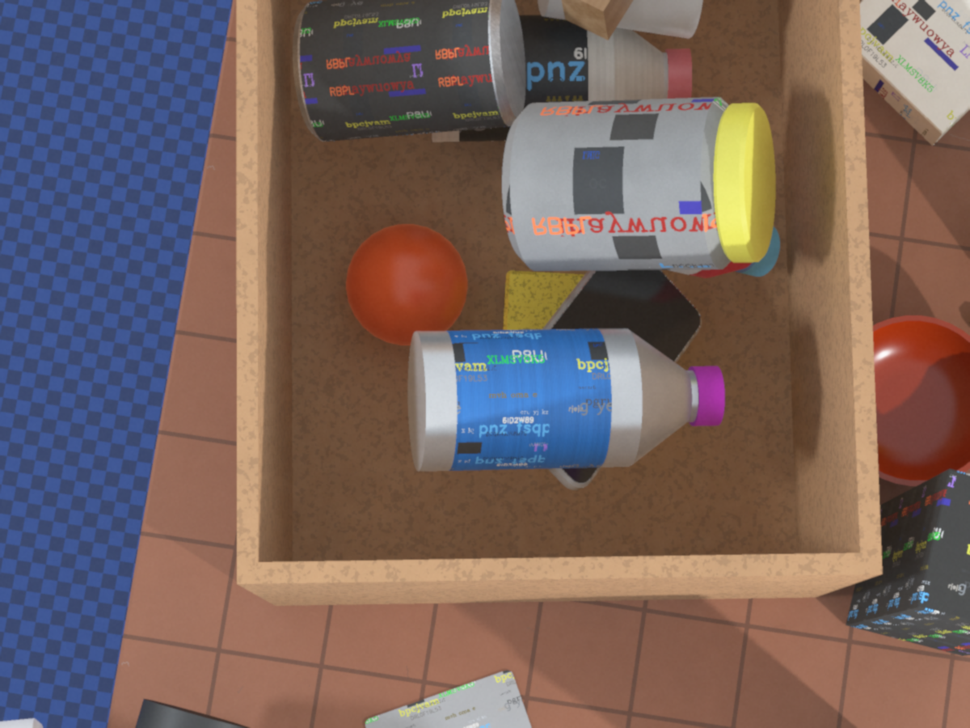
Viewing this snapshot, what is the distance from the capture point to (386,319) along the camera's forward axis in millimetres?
1300

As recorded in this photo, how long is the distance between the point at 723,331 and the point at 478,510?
17.1cm

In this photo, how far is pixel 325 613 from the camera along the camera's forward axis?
1335 mm

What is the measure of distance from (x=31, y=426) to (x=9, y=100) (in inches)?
12.37

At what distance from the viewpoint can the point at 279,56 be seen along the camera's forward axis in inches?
50.87

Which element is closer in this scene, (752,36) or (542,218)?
(542,218)

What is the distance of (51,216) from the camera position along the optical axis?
2279mm

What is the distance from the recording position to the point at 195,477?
4.414 feet

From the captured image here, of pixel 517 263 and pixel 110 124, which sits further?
pixel 110 124

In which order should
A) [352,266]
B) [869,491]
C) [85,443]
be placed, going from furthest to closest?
[85,443] → [352,266] → [869,491]

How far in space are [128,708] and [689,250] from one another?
41.6 cm

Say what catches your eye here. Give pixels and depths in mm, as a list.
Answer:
- bottle (549,399): 1162 mm
- ball (406,283): 1292 mm

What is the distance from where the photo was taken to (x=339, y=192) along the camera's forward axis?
1366 millimetres

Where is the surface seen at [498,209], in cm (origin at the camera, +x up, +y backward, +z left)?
(8.7, -136.5, -0.8)

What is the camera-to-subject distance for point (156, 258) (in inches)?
89.52

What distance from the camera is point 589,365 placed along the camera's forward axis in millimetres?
1169

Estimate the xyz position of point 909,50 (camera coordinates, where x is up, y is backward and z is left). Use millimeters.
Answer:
(176, -1352, -239)

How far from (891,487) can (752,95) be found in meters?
0.24
